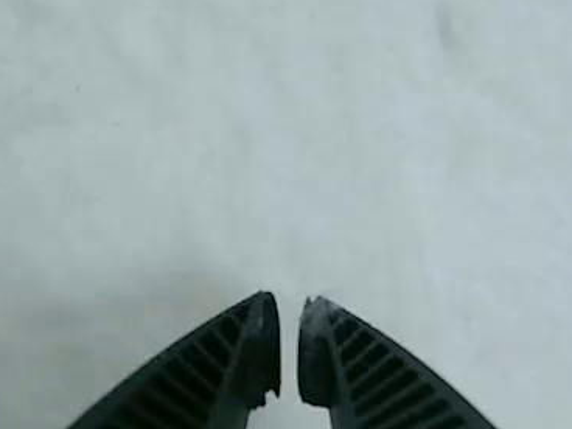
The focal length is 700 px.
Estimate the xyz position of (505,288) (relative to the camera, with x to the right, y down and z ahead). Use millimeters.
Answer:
(57, 19, 177)

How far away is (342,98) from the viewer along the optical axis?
0.180 meters

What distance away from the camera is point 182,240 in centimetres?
16.7

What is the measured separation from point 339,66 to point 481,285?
6.7 cm

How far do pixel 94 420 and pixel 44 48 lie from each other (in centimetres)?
10.3

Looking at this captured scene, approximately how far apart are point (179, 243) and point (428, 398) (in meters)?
0.082

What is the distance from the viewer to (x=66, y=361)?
0.158 metres

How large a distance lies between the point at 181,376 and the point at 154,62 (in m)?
0.089

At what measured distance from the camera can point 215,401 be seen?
0.107 m

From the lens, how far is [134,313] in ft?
0.533

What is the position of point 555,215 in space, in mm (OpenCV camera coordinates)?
(72, 0, 183)

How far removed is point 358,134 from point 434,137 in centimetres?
2.1

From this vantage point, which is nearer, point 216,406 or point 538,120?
point 216,406

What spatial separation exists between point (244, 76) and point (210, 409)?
96 millimetres

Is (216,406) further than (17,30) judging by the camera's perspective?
No

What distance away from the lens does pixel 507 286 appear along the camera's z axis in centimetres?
17.7

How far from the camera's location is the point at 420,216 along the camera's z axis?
0.177m

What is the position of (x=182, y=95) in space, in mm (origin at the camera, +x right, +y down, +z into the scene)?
(-25, -29, 174)

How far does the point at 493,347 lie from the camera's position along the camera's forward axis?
174 mm

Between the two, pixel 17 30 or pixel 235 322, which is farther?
pixel 17 30

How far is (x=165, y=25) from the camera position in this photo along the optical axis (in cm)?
17.7
